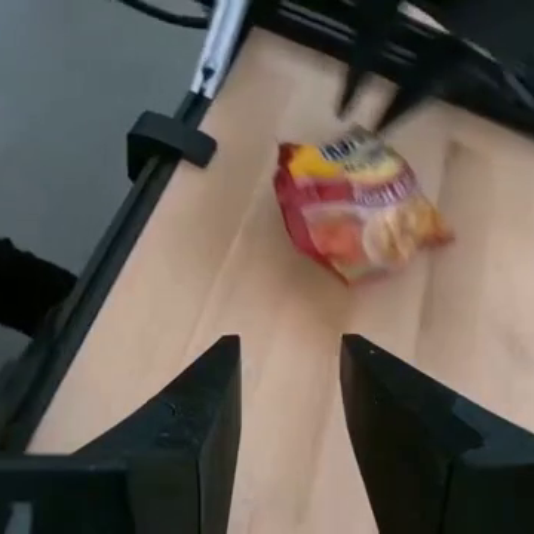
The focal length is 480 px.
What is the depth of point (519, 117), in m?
0.433
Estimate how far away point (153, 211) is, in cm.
32.6
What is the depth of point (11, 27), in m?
1.444
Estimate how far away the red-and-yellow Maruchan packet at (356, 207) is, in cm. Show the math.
True size ≈ 9.2 cm
Edge pixels: (323, 145), (389, 270)
Size in the image = √((389 − 323)² + (270 − 145)²) = 141 px
Depth = focal length × true size / size in the image = 480 × 9.2 / 141 = 31.3 cm
